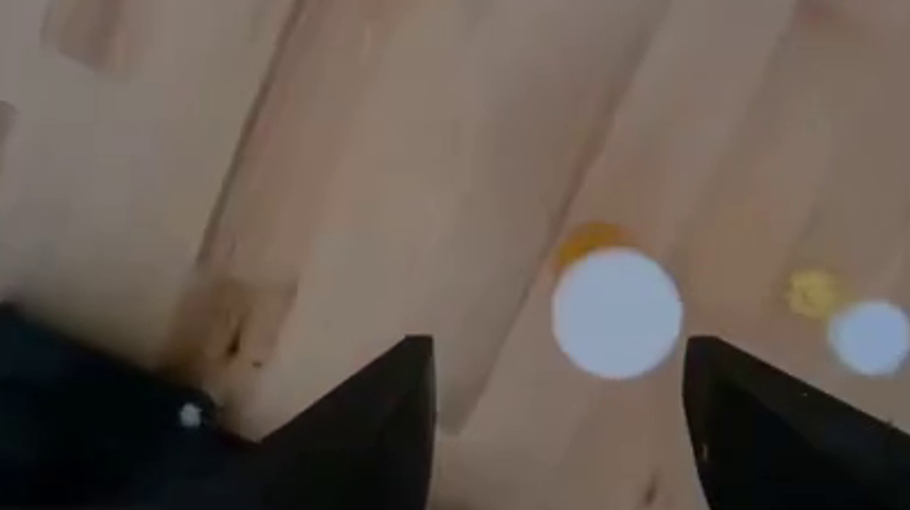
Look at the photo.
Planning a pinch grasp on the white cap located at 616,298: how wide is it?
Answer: 1.7 inches
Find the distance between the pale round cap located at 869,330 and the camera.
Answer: 10.1 inches
